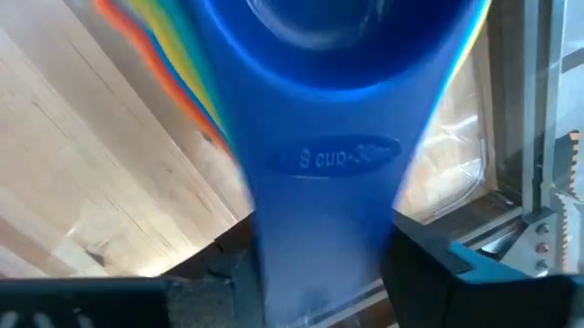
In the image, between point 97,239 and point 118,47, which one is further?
point 97,239

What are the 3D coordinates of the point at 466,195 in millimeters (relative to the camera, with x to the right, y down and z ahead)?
(108, 19, 190)

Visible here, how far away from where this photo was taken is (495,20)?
0.457ft

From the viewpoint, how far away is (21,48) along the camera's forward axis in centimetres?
10.7

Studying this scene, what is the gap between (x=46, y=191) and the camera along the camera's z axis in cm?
13.2

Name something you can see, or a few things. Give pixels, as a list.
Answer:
- blue cup [338,36]

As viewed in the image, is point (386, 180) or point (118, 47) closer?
point (386, 180)

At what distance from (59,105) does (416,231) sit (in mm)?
140

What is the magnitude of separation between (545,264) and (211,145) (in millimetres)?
250

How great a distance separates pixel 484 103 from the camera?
16.0cm

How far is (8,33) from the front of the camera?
0.343 feet

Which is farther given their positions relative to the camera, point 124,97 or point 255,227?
point 124,97

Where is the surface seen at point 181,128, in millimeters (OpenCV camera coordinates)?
(-53, -17, 133)

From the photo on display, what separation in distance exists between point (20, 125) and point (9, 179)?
0.089 ft

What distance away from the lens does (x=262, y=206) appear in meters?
0.07

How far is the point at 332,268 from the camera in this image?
3.54 inches

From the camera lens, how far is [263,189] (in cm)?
6.9

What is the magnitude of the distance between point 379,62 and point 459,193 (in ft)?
0.51
